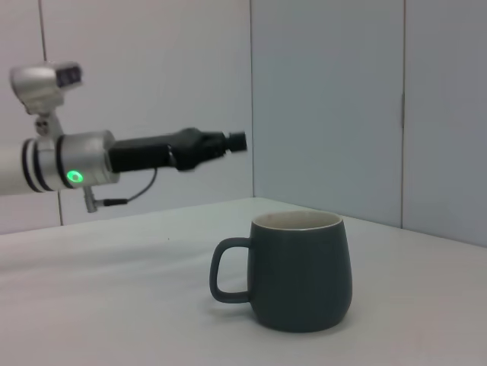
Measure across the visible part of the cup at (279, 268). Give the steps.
Actual size: about 11.2 cm
Edges: (277, 213), (282, 330)
Size in pixels = sqrt((282 - 277)^2 + (330 - 213)^2) = 117 px
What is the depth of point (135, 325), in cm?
40.7
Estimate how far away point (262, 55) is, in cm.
93.0
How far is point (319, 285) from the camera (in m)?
0.388
